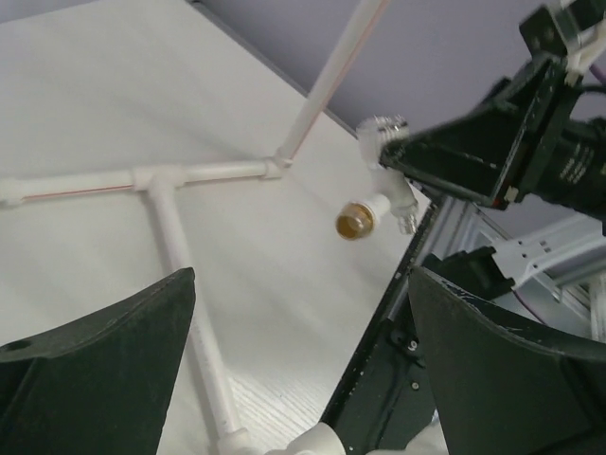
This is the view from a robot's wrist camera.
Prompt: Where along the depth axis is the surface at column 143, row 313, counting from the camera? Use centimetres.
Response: The camera is separated from the surface at column 143, row 313 by 10.0 centimetres.

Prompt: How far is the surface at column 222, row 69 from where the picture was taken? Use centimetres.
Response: The camera is separated from the surface at column 222, row 69 by 70.2 centimetres.

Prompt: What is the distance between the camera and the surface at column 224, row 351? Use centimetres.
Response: The estimated depth of the surface at column 224, row 351 from the camera is 43.9 centimetres.

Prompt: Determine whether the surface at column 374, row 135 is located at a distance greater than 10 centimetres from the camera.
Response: Yes.

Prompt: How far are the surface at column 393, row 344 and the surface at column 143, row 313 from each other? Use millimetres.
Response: Taking depth into account, the surface at column 393, row 344 and the surface at column 143, row 313 are 483 millimetres apart.

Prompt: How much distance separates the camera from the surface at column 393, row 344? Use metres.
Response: From where the picture was taken, the surface at column 393, row 344 is about 0.530 metres away.

